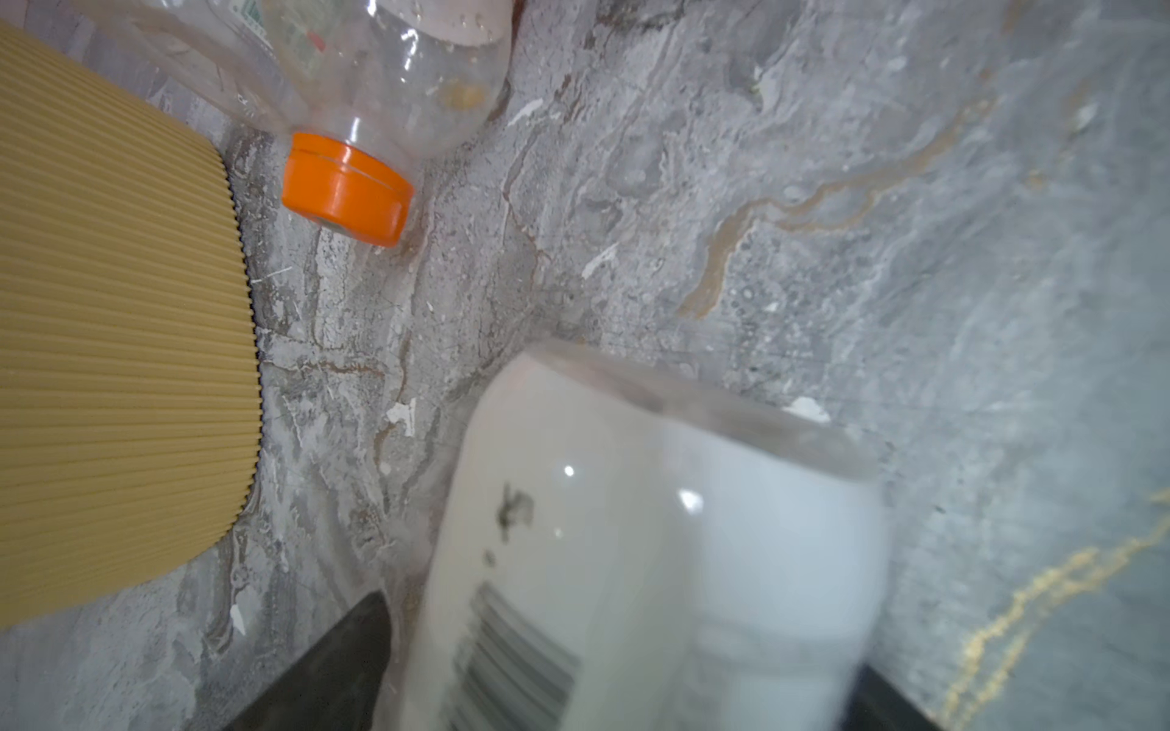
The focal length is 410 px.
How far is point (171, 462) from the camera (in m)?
0.140
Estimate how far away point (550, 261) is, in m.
0.125
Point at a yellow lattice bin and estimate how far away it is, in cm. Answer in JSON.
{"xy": [128, 336], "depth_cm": 13.4}
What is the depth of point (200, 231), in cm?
16.7
